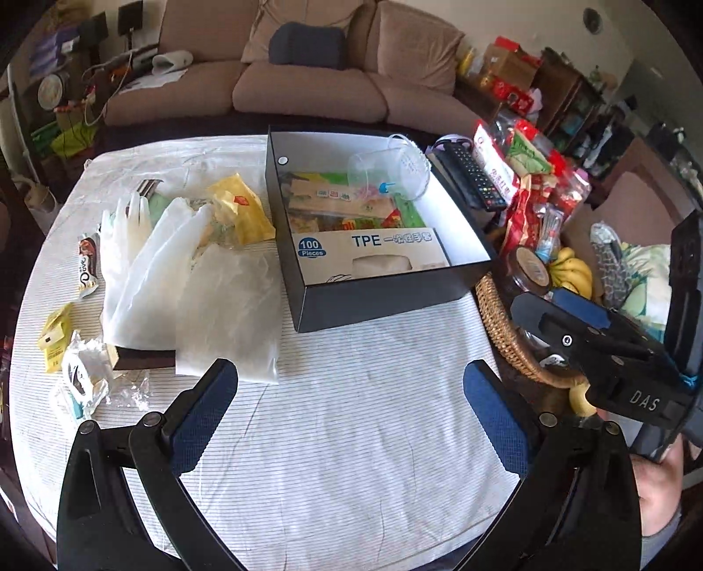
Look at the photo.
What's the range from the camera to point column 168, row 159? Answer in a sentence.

The range from the camera to point column 168, row 159 is 449 millimeters.

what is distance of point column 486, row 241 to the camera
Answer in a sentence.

In this image, the depth of point column 486, row 241 is roughly 364 millimeters.

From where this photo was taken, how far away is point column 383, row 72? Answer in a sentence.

By my estimate, point column 383, row 72 is 1147 millimeters from the camera.

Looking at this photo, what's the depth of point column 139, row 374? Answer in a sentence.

Point column 139, row 374 lies at roughly 232 millimeters from the camera.

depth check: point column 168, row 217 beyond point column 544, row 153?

No

